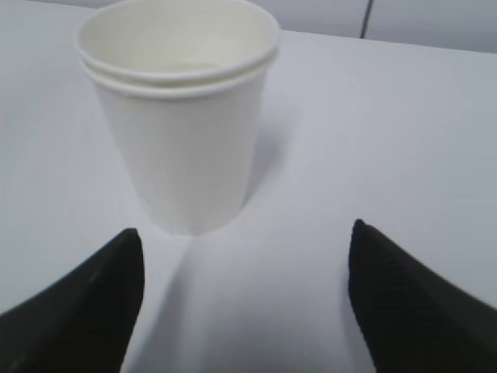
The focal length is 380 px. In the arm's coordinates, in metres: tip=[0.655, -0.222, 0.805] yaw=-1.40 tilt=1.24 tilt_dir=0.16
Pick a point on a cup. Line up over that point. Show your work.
Cup: at (182, 124)
Where the gripper would land: (243, 322)
Offset right in the picture ≈ -0.022 m
Offset up in the picture ≈ 0.037 m
Picture right, in the arm's axes = (cos(yaw), sin(yaw)) = (cos(-1.40), sin(-1.40)) = (0.170, -0.985)
Picture up, in the arm's axes = (-sin(yaw), cos(yaw)) = (0.985, 0.170)
Move = offset right · picture right + offset up · picture up = -0.022 · (0.170, -0.985) + 0.037 · (0.985, 0.170) = (0.033, 0.028) m
New position = tip + move = (0.655, -0.222) + (0.033, 0.028) = (0.688, -0.194) m
Distance to move = √(0.033² + 0.028²) = 0.043 m
Lined up before the move (within 0.02 m)? 0.043 ≥ 0.02, so no
